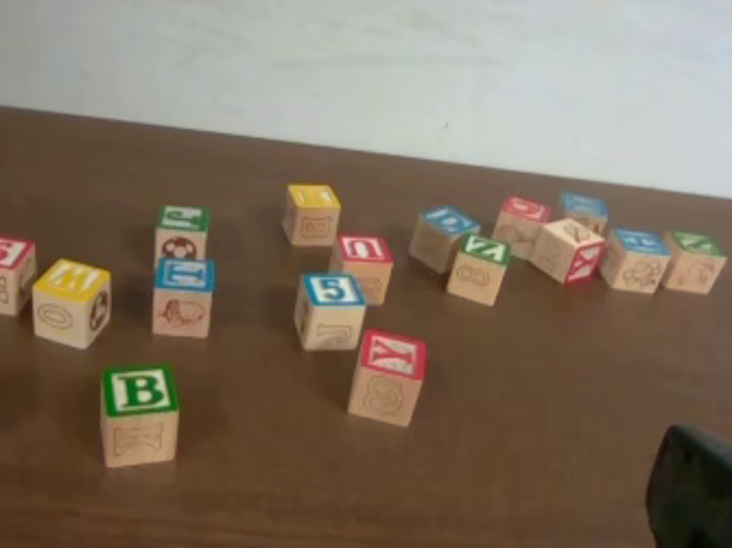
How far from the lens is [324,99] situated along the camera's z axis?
23.45 inches

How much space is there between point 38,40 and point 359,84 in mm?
270

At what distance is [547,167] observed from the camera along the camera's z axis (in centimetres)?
65.0

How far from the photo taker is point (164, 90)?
1.898ft

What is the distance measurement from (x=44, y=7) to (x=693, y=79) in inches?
20.98

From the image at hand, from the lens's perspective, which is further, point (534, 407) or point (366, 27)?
point (366, 27)

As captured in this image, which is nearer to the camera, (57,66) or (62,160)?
(62,160)

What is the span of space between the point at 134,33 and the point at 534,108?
339mm

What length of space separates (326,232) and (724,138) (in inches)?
15.08

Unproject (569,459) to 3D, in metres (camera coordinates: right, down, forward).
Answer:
(0.094, 0.087, 0.360)

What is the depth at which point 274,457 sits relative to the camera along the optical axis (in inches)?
12.53

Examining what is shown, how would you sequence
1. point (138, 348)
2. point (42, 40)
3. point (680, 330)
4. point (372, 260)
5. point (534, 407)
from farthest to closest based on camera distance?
point (42, 40) > point (680, 330) > point (372, 260) > point (534, 407) > point (138, 348)

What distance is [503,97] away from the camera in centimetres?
60.9

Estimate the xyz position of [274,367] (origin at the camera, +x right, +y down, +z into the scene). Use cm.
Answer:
(-4.9, 4.8, 36.8)

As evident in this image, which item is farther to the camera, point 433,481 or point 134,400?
point 433,481

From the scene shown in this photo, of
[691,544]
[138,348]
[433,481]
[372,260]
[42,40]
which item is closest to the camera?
[691,544]

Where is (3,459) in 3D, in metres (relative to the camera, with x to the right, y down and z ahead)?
(-0.152, 0.078, 0.282)

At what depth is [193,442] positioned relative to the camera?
0.314m

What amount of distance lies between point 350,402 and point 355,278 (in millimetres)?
76

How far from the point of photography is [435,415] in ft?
1.198

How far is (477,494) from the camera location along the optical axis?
1.077ft

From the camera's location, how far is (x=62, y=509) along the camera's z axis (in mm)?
270

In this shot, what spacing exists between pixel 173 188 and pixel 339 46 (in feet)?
0.604
